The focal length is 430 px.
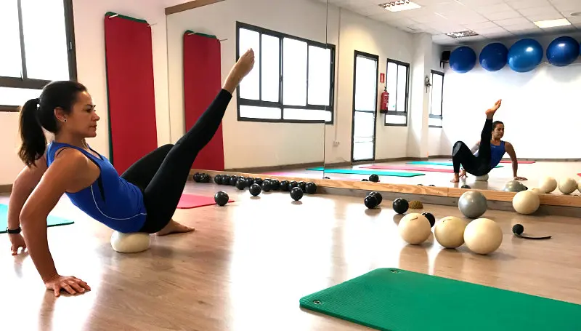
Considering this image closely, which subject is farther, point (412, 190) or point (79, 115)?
point (412, 190)

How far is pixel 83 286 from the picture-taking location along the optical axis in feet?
5.29

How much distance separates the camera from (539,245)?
238 cm

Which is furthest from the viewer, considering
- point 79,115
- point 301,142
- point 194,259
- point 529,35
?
point 301,142

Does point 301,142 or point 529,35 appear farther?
point 301,142

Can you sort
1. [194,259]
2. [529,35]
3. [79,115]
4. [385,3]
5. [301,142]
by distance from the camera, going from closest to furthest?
[79,115] < [194,259] < [529,35] < [385,3] < [301,142]

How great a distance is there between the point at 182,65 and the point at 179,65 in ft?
0.16

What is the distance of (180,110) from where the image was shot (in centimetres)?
609

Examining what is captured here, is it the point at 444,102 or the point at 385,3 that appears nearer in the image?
the point at 444,102

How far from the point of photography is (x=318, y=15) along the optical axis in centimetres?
529

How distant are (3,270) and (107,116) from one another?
12.3ft

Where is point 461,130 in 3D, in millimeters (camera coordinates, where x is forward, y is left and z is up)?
(4012, -1581, 322)

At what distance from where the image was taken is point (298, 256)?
83.7 inches

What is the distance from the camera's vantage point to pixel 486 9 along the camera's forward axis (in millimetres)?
3832

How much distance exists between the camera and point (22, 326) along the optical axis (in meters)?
1.31

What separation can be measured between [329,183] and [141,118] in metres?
2.72

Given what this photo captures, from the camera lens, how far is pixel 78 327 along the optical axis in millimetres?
1293

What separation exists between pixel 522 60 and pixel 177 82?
4263 mm

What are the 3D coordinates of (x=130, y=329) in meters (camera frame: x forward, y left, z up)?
(1.28, 0.47, -0.48)

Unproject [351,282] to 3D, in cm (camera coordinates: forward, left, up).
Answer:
(165, -23, -44)

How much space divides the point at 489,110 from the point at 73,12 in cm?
457

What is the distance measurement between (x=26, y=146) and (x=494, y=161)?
3.57 metres

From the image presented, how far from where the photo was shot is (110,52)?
530cm
